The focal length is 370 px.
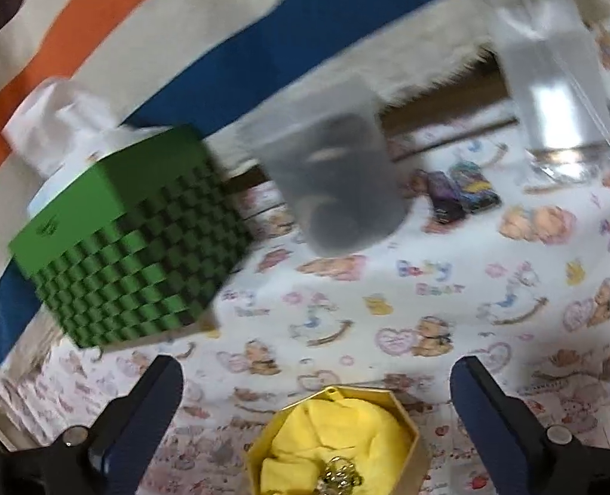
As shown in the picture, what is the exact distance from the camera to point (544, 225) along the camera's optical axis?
17.5cm

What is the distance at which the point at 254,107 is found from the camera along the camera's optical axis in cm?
29.4

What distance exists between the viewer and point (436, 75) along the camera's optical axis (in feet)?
0.733

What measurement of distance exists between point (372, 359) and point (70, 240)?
24.3cm

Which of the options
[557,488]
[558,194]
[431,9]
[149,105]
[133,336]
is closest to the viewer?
[557,488]

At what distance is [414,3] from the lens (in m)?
0.200

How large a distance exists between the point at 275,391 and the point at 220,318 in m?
0.081

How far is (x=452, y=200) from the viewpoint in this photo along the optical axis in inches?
8.57

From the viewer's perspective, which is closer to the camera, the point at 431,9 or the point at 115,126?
the point at 431,9

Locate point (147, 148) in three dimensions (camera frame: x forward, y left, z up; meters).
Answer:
(0.250, 0.118, 0.075)

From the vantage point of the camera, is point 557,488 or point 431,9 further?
point 431,9

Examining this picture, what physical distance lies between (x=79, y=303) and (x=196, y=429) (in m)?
0.183

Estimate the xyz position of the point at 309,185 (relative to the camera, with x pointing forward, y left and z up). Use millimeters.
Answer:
(225, -2, 38)

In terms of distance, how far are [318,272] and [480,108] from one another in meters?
0.194

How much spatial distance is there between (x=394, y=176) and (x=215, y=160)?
0.171m

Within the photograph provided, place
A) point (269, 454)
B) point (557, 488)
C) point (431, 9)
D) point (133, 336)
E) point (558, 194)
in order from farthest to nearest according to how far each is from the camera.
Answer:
point (133, 336) > point (269, 454) > point (431, 9) > point (558, 194) > point (557, 488)

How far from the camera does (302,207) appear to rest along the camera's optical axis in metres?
0.238

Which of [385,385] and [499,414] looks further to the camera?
[385,385]

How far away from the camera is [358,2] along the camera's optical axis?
0.208m

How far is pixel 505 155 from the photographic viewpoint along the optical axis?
0.839ft

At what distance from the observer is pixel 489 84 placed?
0.273m

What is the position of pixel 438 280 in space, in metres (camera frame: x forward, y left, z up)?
(0.205, -0.079, -0.019)

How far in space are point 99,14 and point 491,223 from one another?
361mm
